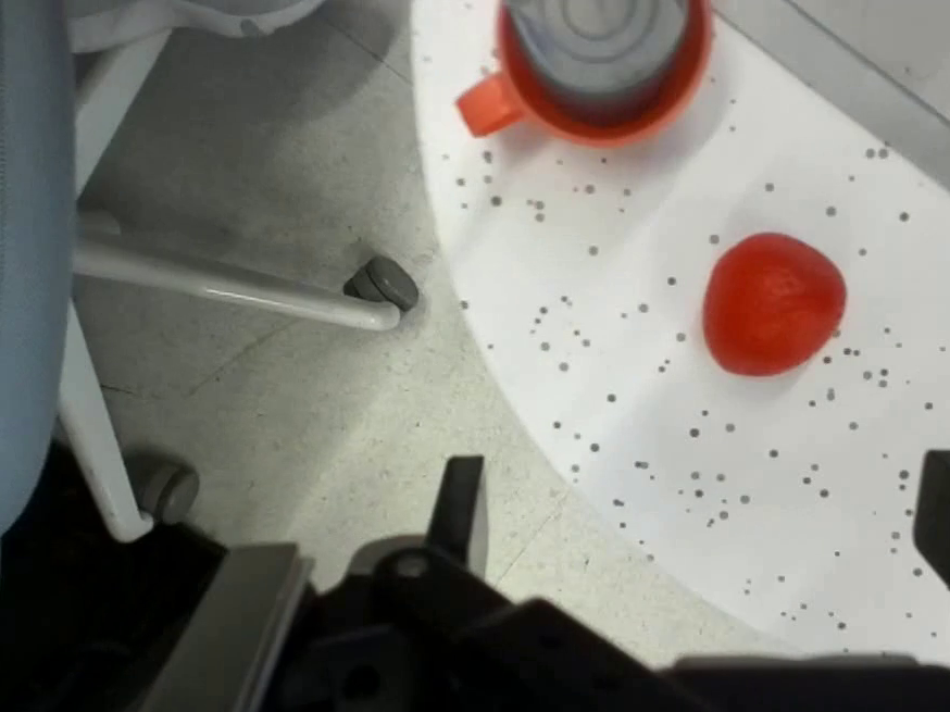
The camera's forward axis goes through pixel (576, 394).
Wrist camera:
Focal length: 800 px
Please provide the camera-relative position of the red cup as an (x, y, z) triple in centimetres, using the convention x right, y down, z forward. (0.7, -7.2, 22.0)
Give the red toy's coordinates in the camera frame, in centimetres, with axes x right, y down, z forward. (6.1, -2.6, 24.5)
